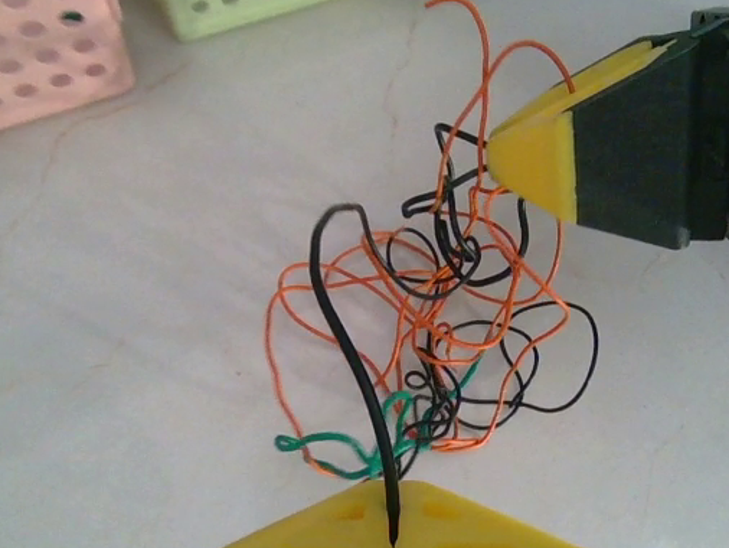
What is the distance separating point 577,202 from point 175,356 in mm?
169

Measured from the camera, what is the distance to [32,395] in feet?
0.747

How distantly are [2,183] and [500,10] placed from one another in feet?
0.900

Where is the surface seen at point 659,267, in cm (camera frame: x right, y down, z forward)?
(15.1, -0.3, 28.4)

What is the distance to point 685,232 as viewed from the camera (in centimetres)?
17.5

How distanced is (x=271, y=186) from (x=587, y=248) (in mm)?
159

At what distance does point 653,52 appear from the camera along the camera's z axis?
0.168 metres

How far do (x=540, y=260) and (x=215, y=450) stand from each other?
174 millimetres

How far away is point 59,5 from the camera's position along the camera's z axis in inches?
8.59

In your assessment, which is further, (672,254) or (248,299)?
(672,254)

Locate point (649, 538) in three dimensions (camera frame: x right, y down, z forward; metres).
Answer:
(0.124, 0.116, 0.236)

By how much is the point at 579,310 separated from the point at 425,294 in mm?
78

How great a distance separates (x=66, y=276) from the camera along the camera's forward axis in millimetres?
246

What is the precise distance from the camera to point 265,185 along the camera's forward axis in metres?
0.273

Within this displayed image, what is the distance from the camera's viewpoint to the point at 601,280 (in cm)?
27.7

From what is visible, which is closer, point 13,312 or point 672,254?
point 13,312

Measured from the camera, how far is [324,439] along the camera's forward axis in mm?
234

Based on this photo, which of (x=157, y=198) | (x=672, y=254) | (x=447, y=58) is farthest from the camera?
(x=447, y=58)

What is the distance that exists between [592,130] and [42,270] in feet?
0.733

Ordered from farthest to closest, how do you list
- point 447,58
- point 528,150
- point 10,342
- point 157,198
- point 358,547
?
1. point 447,58
2. point 157,198
3. point 10,342
4. point 528,150
5. point 358,547

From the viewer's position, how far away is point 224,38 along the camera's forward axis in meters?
0.299

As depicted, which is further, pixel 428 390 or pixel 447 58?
pixel 447 58

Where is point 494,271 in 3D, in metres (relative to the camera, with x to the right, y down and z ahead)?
(0.063, -0.001, 0.272)
